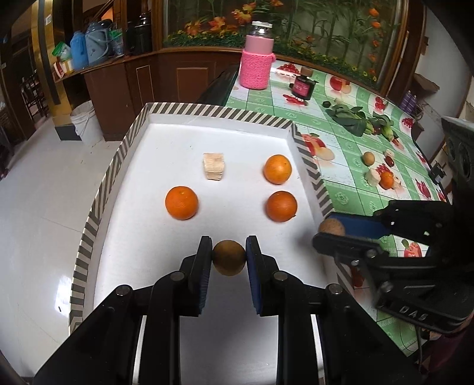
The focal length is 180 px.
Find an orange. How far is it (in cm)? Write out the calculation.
Position in the image: (181, 203)
Edges: (171, 189), (191, 217)
Apparent span = √((191 - 171)² + (217 - 189)²) = 34 px
Actual span ≈ 3.1 cm
Distance = focal length · actual span / apparent span = 180 · 3.1 / 34 = 16.4 cm
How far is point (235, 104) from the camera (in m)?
0.34
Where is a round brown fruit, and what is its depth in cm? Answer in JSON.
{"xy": [229, 258], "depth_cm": 10.9}
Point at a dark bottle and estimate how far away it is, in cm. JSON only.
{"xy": [303, 86], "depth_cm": 38.4}
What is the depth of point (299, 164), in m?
0.23
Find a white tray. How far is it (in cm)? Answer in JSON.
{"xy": [229, 345], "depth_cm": 10.9}
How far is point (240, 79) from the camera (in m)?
0.40
